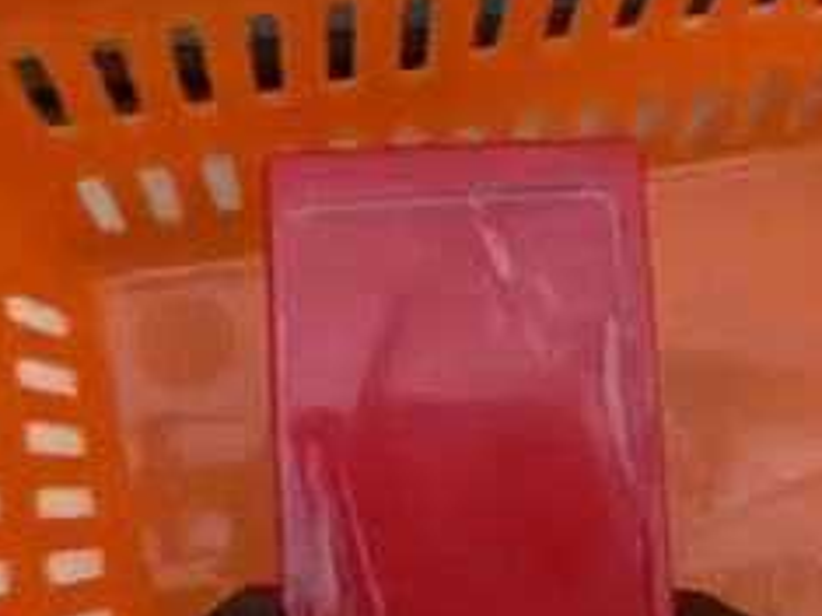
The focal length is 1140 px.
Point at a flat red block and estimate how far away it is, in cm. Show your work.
Position in the image: (466, 491)
Edge pixels: (281, 499), (662, 484)
Span in the image = sqrt((662 - 281)**2 + (499 - 484)**2) = 381 px
Physical span ~ 3.2 cm
Distance = focal length * physical span / span in the image = 1140 * 3.2 / 381 = 9.6 cm
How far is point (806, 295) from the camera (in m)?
0.144
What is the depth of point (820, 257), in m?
0.144
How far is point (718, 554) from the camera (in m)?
0.141
